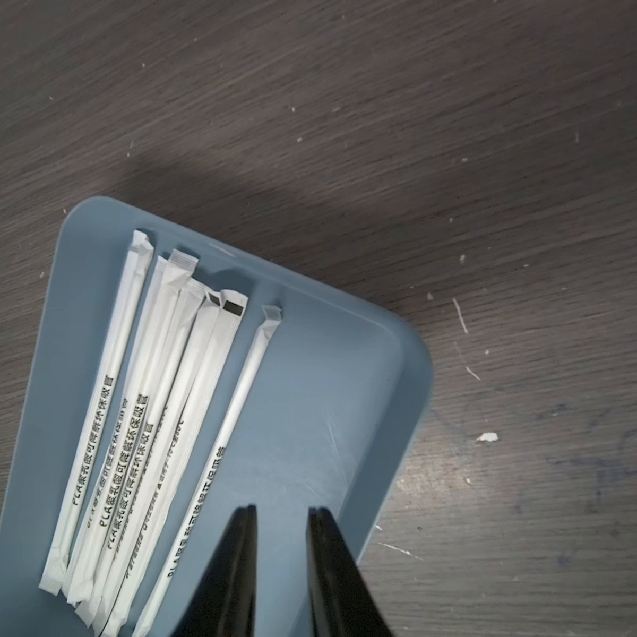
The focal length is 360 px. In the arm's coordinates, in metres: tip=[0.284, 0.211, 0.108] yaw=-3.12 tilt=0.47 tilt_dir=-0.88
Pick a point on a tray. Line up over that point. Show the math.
Tray: pixel (340, 394)
Spot straight below the gripper: (349, 408)
Gap right in the picture: about -0.005 m
Gap up in the picture: about 0.006 m
Picture right, in the arm's axes = (cos(yaw), sin(yaw)) = (cos(-3.12), sin(-3.12)) = (-1.000, -0.022)
Picture up, in the arm's axes = (-sin(yaw), cos(yaw)) = (0.022, -1.000)
Move = gap right * picture right + gap up * picture up = -0.005 * (-1.000, -0.022) + 0.006 * (0.022, -1.000) = (0.005, -0.006) m
Goal = tip + move = (0.284, 0.211) + (0.005, -0.006) = (0.289, 0.205) m
Length of the move = sqrt(0.005^2 + (-0.006)^2) = 0.008 m
Lined up before the move (within 0.02 m)? 0.008 < 0.02, so yes
